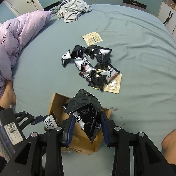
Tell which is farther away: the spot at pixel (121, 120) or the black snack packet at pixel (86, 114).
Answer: spot at pixel (121, 120)
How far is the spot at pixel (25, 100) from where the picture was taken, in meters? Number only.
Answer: 0.348
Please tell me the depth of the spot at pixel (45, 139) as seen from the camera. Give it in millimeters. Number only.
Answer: 60
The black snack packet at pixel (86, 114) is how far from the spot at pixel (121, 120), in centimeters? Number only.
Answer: 21.0
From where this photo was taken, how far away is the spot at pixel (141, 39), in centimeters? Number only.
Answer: 31.4
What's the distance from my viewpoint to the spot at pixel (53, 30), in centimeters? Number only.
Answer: 46.0
